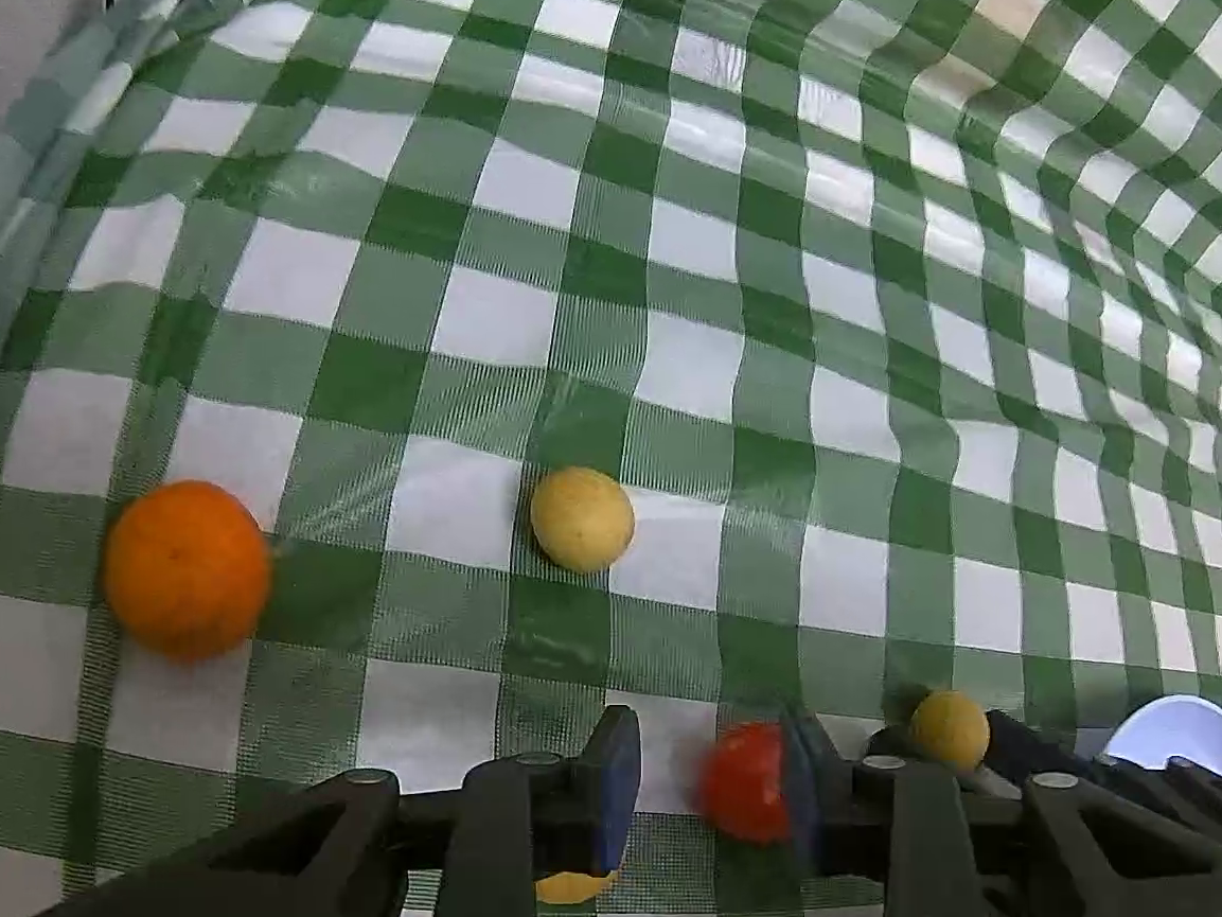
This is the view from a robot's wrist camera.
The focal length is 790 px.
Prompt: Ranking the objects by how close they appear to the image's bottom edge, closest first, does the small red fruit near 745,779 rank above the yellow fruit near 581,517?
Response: yes

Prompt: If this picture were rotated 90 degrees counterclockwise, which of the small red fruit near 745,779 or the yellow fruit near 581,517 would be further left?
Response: the yellow fruit

